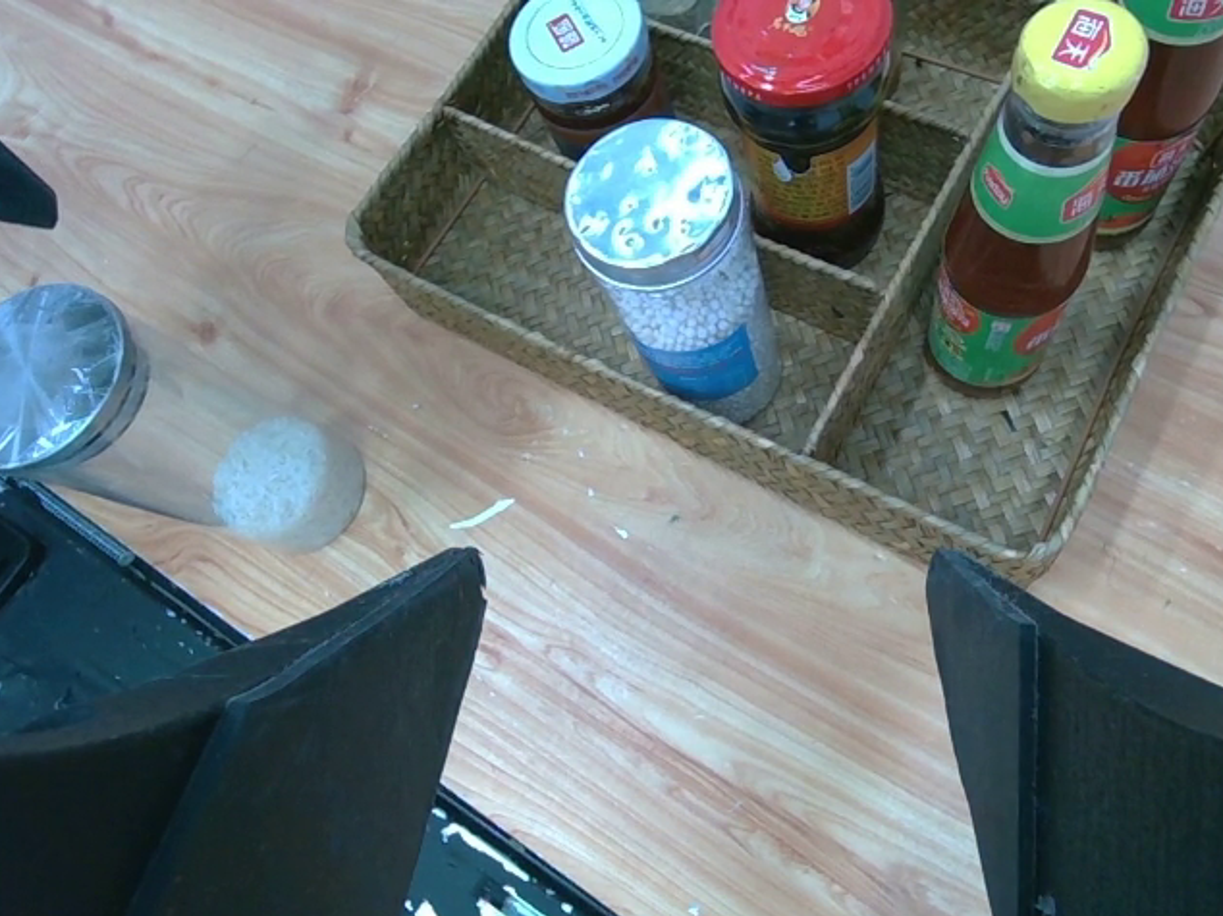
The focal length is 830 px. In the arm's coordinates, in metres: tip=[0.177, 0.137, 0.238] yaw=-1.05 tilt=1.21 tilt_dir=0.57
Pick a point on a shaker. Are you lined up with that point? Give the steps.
Shaker: at (80, 405)
Where the gripper would land, going straight down: (791, 676)
Offset right in the picture ~ -0.223 m
Offset up in the picture ~ 0.074 m
Picture right, in the arm's axes = (cos(yaw), sin(yaw)) = (cos(-1.05), sin(-1.05)) = (0.498, -0.867)
Picture up, in the arm's axes = (-sin(yaw), cos(yaw)) = (0.867, 0.498)
Move = offset right * picture right + offset up * picture up = -0.223 * (0.498, -0.867) + 0.074 * (0.867, 0.498) = (-0.047, 0.230) m
Goal = tip + move = (0.177, 0.137) + (-0.047, 0.230) = (0.130, 0.367) m
Distance to move = sqrt((-0.047)**2 + 0.230**2) = 0.235 m
Lined up (within 0.02 m)? 0.235 >= 0.02, so no
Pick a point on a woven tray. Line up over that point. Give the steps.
Woven tray: at (932, 467)
Where the gripper would land, going straight down: (791, 676)
Offset right in the picture ~ 0.066 m
Offset up in the picture ~ 0.093 m
Picture right, in the arm's axes = (cos(yaw), sin(yaw)) = (cos(-1.05), sin(-1.05)) = (0.498, -0.867)
Picture up, in the arm's axes = (-sin(yaw), cos(yaw)) = (0.867, 0.498)
Move = offset right * picture right + offset up * picture up = 0.066 * (0.498, -0.867) + 0.093 * (0.867, 0.498) = (0.113, -0.011) m
Goal = tip + move = (0.177, 0.137) + (0.113, -0.011) = (0.290, 0.126) m
Distance to move = sqrt(0.113**2 + (-0.011)**2) = 0.114 m
Lined up to begin with (within 0.02 m)? 0.114 >= 0.02, so no
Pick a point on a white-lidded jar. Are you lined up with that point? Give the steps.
White-lidded jar: at (654, 201)
Where the gripper would land, going straight down: (791, 676)
Offset right in the picture ~ -0.031 m
Offset up in the picture ~ 0.133 m
Picture right, in the arm's axes = (cos(yaw), sin(yaw)) = (cos(-1.05), sin(-1.05)) = (0.498, -0.867)
Picture up, in the arm's axes = (-sin(yaw), cos(yaw)) = (0.867, 0.498)
Move = offset right * picture right + offset up * picture up = -0.031 * (0.498, -0.867) + 0.133 * (0.867, 0.498) = (0.100, 0.093) m
Goal = tip + move = (0.177, 0.137) + (0.100, 0.093) = (0.277, 0.230) m
Distance to move = sqrt(0.100**2 + 0.093**2) = 0.137 m
Lined up (within 0.02 m)? 0.137 >= 0.02, so no
